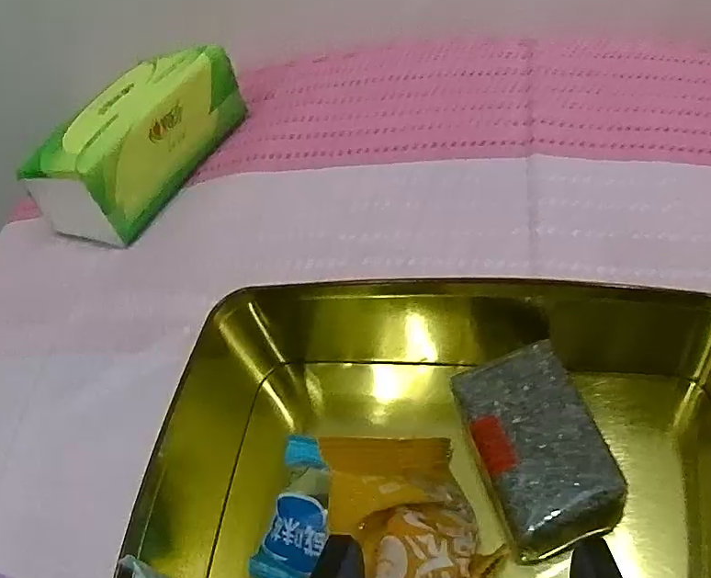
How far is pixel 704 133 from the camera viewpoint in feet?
0.884

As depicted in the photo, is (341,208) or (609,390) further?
(341,208)

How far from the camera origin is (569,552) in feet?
0.501

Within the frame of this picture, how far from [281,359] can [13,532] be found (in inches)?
6.28

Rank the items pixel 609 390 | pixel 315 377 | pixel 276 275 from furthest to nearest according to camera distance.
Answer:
pixel 276 275 → pixel 315 377 → pixel 609 390

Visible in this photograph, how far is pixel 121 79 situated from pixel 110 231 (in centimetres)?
12.4

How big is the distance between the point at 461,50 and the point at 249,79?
16.8 cm

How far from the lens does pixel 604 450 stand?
0.480 feet

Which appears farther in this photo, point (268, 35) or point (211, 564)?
point (268, 35)

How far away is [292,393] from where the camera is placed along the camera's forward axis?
0.725 ft

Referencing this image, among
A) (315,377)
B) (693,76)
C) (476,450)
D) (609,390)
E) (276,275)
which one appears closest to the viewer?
(476,450)

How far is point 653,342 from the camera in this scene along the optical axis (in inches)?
6.56

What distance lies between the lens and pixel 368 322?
19.7 centimetres

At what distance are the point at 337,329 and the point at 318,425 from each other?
0.123 ft

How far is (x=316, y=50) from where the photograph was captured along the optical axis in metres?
0.422

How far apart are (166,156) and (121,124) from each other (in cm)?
3.8

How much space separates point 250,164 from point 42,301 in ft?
0.517

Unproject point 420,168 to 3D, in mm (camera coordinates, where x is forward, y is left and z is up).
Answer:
(299, -33, 65)

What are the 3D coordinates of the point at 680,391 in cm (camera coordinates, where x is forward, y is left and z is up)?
(17.6, -11.6, -3.4)

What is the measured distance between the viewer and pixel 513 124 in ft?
1.009

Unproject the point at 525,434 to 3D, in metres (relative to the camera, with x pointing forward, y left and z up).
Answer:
(0.156, -0.050, -0.042)

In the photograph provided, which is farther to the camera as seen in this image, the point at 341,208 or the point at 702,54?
the point at 702,54

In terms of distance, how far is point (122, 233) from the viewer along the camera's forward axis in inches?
12.74
